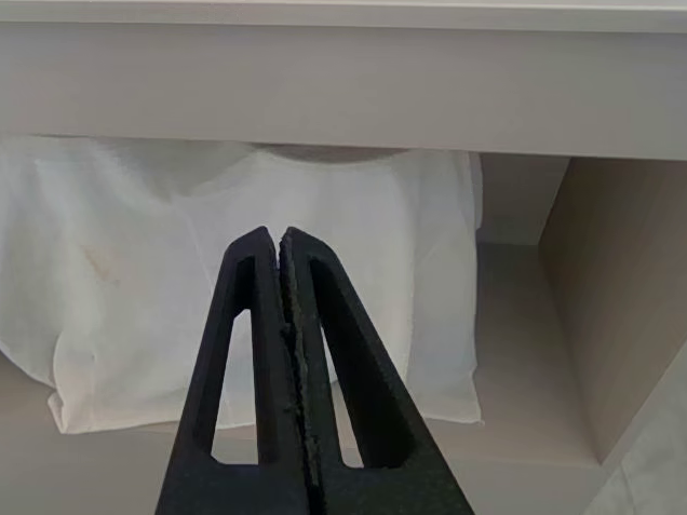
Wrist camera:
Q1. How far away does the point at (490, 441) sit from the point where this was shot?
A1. Somewhere near 79.5cm.

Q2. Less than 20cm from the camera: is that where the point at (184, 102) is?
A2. No

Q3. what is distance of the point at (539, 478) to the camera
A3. About 80.4cm from the camera.

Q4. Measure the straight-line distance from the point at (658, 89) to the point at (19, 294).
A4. About 59.8cm.

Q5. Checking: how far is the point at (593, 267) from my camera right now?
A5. Roughly 83.5cm.

